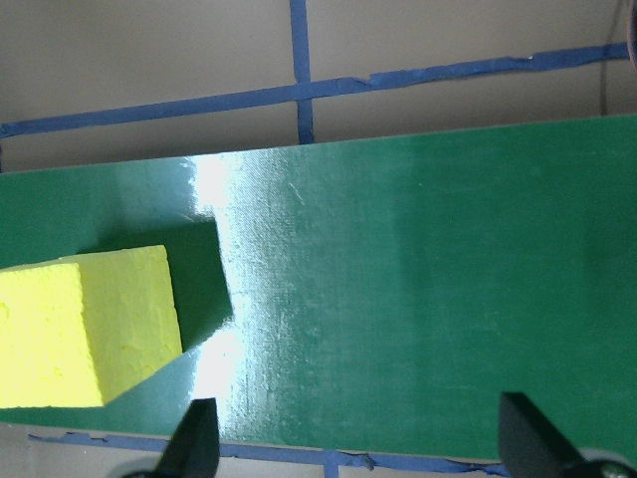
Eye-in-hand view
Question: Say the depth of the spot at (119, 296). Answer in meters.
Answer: approximately 0.207 m

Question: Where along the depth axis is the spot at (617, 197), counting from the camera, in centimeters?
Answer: approximately 19.2 cm

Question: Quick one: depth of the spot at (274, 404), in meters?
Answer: approximately 0.239 m

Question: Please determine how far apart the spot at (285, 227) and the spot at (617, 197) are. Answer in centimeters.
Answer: approximately 14.7 cm

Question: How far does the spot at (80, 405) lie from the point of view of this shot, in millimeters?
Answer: approximately 190 mm

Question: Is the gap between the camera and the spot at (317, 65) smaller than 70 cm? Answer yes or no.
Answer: yes

